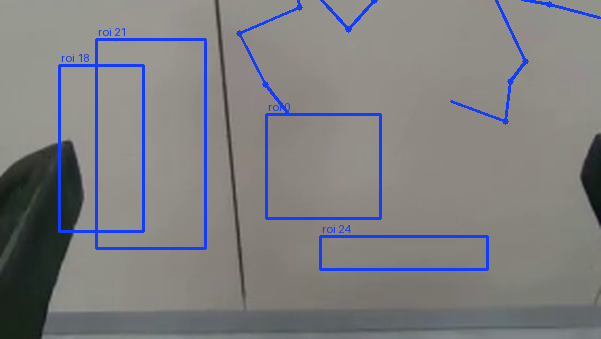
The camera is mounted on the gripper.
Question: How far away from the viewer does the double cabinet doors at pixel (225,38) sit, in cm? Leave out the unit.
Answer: 55.4

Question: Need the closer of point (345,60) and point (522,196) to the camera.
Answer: point (345,60)

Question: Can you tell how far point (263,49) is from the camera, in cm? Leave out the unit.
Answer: 56.0

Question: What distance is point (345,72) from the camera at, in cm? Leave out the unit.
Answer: 57.7

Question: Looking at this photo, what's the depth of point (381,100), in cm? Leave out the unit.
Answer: 59.5

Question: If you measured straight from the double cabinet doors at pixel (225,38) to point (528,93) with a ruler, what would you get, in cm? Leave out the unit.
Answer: 26.3

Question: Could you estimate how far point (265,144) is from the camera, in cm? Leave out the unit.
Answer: 62.4

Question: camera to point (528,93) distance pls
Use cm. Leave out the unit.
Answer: 59.6

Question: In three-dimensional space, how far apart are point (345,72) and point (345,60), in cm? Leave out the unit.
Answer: 1.2

